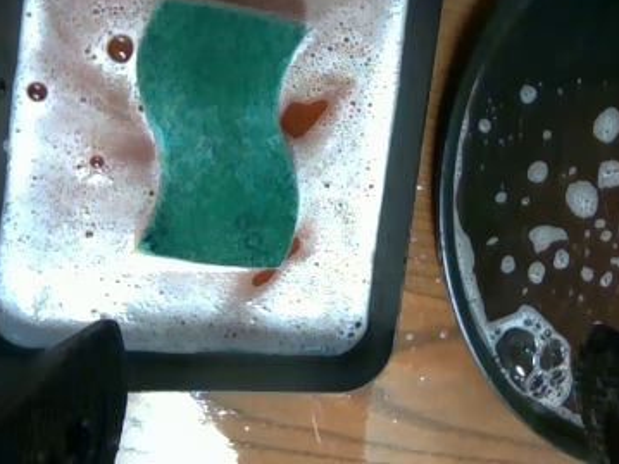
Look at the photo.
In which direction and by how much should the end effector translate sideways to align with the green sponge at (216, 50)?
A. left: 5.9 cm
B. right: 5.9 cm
A

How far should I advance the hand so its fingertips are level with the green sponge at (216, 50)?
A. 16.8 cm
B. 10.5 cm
A

